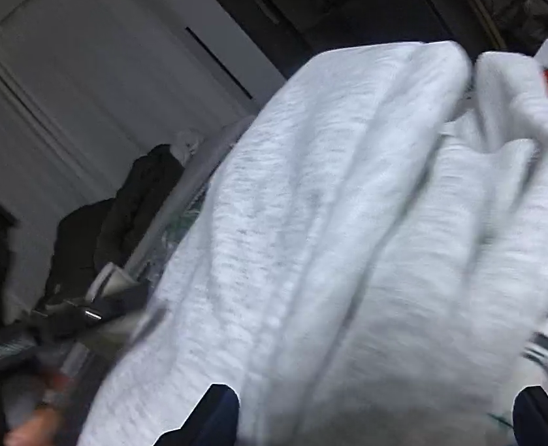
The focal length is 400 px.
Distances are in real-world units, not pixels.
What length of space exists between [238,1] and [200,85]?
0.874 m

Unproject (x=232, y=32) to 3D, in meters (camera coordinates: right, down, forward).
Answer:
(-0.370, -1.368, 2.700)

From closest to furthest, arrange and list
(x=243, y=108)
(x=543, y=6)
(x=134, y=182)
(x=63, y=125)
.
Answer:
(x=543, y=6), (x=134, y=182), (x=63, y=125), (x=243, y=108)

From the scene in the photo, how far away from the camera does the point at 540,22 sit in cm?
121.9

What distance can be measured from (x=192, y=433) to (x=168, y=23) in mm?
3454

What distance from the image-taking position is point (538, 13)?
1.193 metres

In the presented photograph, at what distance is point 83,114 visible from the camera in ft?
9.259

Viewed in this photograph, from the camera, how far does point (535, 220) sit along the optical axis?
11.1 cm

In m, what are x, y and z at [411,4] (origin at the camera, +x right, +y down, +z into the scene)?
(0.545, -1.012, 1.574)

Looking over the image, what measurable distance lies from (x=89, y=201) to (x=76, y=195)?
114 millimetres

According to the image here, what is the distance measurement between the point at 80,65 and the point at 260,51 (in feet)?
4.737

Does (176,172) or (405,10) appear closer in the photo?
(405,10)

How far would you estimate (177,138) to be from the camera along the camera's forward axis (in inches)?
89.25

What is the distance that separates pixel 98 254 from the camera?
1.543 meters

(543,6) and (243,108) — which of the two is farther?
(243,108)

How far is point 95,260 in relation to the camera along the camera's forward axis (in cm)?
150.6

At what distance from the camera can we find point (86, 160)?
9.400 ft

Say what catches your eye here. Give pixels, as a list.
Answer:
- sweatshirt (366, 253)
